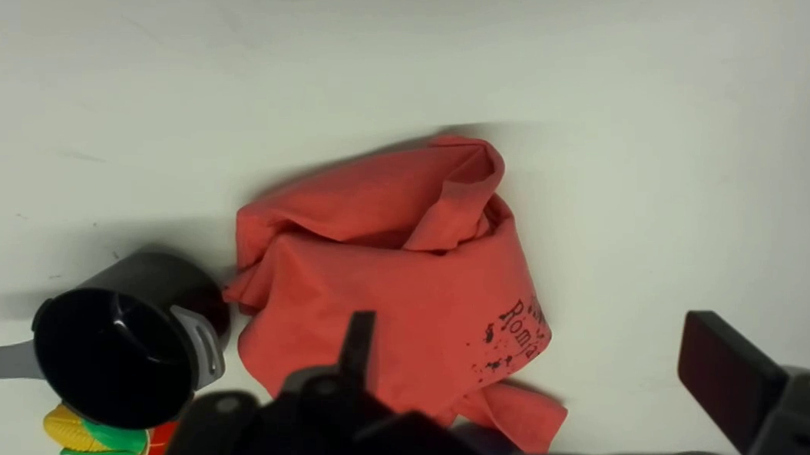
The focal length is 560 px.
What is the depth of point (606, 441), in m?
0.500
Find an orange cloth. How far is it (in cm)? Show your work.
Pixel: (385, 237)
Edges: (244, 363), (532, 283)
Size in pixels = √((532 - 244)² + (363 - 283)²) = 299 px
Physical size ≈ 21.6 cm
Depth = focal length × physical size / size in pixels = 560 × 21.6 / 299 = 40.5 cm
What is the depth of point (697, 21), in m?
0.367
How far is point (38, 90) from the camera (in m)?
0.403
